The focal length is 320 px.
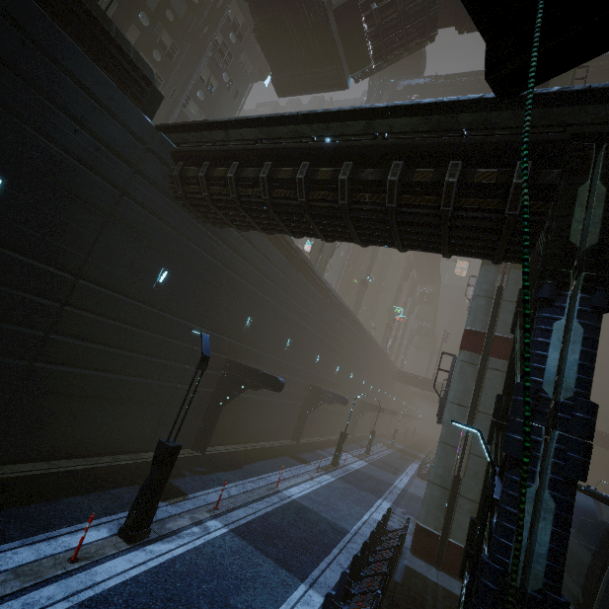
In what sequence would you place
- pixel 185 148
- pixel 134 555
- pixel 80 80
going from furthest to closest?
1. pixel 185 148
2. pixel 80 80
3. pixel 134 555

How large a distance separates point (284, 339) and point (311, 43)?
66.3 ft

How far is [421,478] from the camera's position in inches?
1195

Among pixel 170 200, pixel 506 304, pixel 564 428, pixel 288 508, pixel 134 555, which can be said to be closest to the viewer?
pixel 564 428

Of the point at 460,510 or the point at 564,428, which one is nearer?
the point at 564,428

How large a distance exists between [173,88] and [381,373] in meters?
45.9

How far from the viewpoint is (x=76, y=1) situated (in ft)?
29.8

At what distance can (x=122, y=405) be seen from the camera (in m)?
12.7

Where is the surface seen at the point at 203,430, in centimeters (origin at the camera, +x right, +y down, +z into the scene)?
(-525, 659, 1645)

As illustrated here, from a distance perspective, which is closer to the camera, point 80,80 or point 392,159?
point 392,159

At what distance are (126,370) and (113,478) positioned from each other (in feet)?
12.1

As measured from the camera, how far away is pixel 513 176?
6.76 meters

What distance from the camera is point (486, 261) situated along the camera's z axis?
1619cm

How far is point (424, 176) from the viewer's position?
760cm

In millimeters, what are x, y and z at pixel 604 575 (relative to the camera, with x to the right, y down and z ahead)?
(7355, 6659, 7769)

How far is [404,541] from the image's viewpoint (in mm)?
13576

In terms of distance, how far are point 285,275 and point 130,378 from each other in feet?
36.7

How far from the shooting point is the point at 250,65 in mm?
29352

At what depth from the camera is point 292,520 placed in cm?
1258

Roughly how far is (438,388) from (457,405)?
45.2m

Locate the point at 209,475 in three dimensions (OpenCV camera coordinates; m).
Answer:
(-4.21, 7.58, 14.01)

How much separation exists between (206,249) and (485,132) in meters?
11.3

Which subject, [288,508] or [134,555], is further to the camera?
[288,508]
